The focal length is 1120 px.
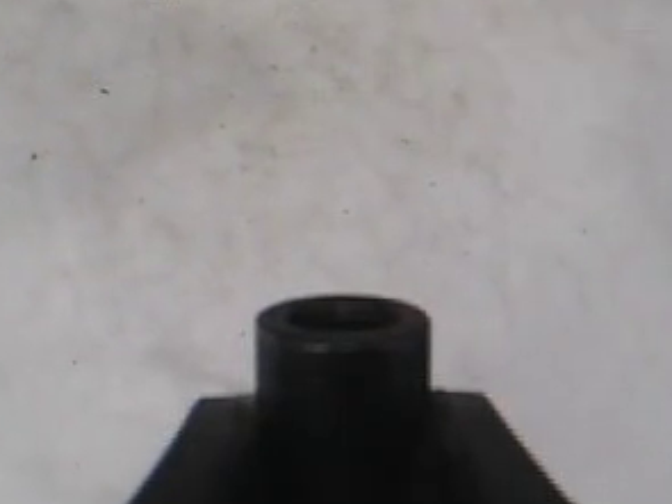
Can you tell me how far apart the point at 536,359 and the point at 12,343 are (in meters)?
0.15

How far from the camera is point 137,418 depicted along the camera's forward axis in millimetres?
300

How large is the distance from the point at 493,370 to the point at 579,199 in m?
0.06

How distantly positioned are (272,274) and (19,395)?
74 millimetres

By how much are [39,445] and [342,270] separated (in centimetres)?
9.5

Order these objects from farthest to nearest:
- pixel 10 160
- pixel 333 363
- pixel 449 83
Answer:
pixel 449 83 → pixel 10 160 → pixel 333 363

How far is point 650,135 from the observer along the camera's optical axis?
0.36m

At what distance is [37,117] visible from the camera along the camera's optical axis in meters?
0.30

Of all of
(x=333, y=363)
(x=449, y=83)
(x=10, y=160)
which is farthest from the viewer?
(x=449, y=83)

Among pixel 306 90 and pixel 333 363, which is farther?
pixel 306 90

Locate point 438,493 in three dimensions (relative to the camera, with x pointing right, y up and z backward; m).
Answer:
(0.009, -0.022, -0.104)

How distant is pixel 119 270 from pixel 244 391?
0.05 meters

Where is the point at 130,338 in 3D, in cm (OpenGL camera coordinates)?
(-5.4, -2.3, -30.2)

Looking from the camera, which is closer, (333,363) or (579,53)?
(333,363)

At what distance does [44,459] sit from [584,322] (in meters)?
0.16

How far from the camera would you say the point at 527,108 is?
35.0cm

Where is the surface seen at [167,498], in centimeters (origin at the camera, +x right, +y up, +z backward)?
(-1.4, -2.0, -9.4)

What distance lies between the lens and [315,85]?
327mm

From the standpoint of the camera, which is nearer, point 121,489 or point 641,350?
point 121,489

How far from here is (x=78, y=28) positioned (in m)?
0.30

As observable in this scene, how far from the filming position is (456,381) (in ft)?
1.09

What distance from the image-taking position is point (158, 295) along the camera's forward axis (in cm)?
30.5

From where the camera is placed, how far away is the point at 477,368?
33.5 cm
